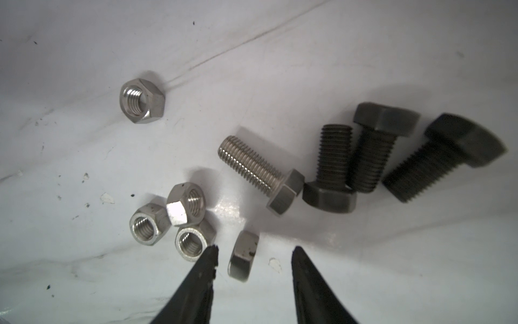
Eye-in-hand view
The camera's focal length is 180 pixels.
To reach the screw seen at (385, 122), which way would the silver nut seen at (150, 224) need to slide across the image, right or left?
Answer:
right
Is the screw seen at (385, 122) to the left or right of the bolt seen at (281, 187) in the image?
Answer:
right
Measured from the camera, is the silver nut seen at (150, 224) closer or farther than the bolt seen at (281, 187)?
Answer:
farther
